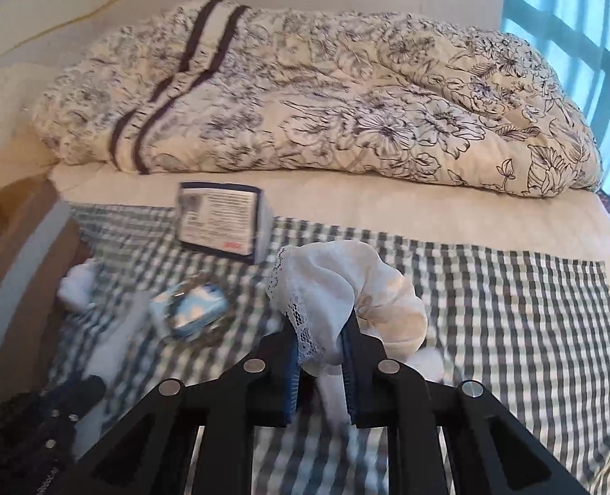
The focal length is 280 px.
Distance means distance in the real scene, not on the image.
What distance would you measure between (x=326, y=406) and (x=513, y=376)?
0.180 m

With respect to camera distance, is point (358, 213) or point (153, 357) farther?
point (358, 213)

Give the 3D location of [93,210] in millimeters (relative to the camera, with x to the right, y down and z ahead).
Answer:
(-389, -64, 395)

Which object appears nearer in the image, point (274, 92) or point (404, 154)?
point (404, 154)

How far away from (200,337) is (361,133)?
32.4cm

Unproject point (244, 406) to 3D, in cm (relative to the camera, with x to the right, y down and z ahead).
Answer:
(-1.6, 4.1, 6.1)

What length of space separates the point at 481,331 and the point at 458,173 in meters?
0.229

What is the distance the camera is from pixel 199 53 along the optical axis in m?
0.576

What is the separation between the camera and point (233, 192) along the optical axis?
0.915ft

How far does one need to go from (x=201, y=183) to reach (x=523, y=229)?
0.426 meters

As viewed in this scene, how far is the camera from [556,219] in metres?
0.306

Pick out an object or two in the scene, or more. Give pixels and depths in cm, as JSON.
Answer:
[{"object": "floral quilt", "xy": [321, 97], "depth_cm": 42.3}, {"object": "small blue pack", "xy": [190, 304], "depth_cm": 25.1}]

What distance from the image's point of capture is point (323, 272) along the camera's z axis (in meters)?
0.108

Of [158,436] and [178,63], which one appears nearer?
[158,436]

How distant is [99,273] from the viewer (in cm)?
30.3

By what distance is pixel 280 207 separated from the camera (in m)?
0.364

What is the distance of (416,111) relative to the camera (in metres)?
0.382

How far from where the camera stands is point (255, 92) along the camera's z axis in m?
0.512
